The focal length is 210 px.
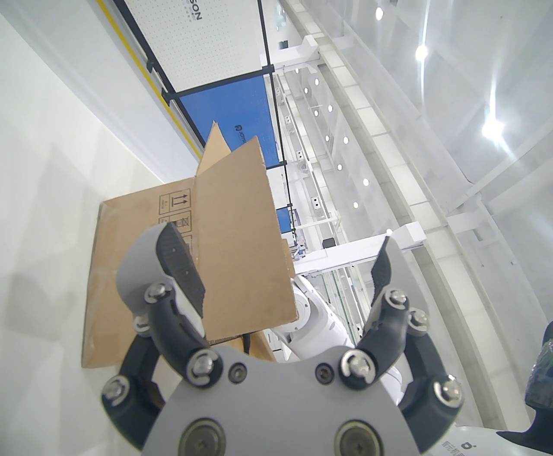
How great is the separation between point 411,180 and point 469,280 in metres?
3.289

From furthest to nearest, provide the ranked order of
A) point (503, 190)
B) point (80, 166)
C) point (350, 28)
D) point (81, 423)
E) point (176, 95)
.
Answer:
point (350, 28) > point (503, 190) > point (176, 95) > point (80, 166) > point (81, 423)

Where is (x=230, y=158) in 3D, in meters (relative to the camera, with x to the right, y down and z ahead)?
(-0.073, -0.098, 0.289)

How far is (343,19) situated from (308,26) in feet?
5.503

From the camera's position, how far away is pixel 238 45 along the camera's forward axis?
6.054 feet

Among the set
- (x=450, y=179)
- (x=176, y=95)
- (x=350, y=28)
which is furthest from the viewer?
(x=350, y=28)

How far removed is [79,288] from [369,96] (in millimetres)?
9452

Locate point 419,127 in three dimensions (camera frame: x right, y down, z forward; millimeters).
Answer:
(4109, -3020, 6021)

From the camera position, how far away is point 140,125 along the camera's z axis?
5.142 ft

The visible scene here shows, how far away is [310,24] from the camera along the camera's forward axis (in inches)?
332.21

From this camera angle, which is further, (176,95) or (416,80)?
(416,80)

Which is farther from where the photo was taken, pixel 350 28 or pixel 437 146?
pixel 350 28

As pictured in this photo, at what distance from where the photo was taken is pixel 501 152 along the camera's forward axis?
4131 mm

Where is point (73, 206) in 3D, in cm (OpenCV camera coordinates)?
(-28.7, -3.0, 26.8)

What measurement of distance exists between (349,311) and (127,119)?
8.157m

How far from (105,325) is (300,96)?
1117.0cm

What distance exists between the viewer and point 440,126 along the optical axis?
5352 millimetres

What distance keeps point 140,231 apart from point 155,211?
0.035 meters

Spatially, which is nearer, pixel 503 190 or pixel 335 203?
pixel 503 190

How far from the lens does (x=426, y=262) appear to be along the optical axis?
6344 mm

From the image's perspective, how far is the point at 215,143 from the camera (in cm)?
37.5

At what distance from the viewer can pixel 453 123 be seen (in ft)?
16.398

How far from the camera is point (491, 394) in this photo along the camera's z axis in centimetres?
455.0
